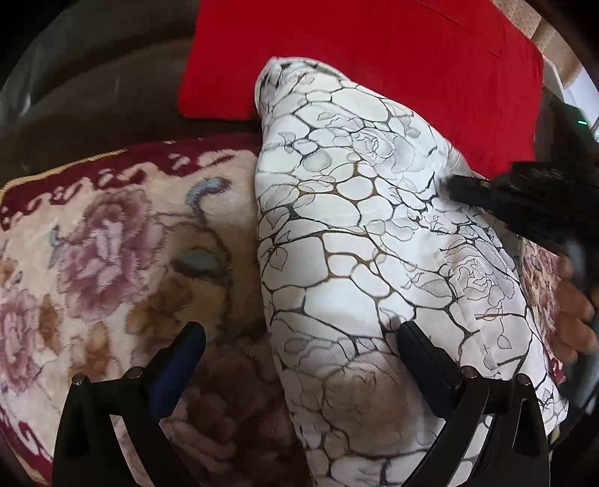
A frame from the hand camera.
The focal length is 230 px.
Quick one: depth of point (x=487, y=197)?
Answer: about 12.3 cm
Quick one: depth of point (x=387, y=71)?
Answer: about 21.1 cm
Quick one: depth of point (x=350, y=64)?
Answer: about 20.3 cm
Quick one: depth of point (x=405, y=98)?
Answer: about 23.1 cm
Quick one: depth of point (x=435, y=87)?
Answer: about 22.0 cm
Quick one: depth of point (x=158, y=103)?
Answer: about 18.6 cm
